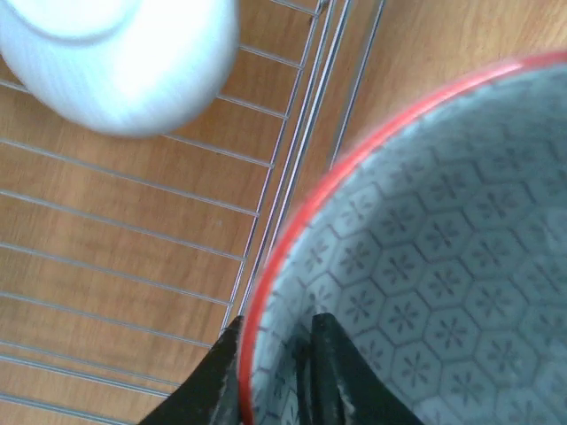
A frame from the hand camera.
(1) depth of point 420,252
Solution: 11.6 centimetres
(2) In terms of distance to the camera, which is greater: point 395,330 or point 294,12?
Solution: Point 294,12
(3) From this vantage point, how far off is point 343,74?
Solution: 22.5 centimetres
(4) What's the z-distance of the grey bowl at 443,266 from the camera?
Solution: 12.0 centimetres
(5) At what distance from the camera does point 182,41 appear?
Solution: 14.4 centimetres
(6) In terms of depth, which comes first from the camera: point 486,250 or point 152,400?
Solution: Point 486,250
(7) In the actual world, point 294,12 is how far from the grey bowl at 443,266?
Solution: 18.1 centimetres
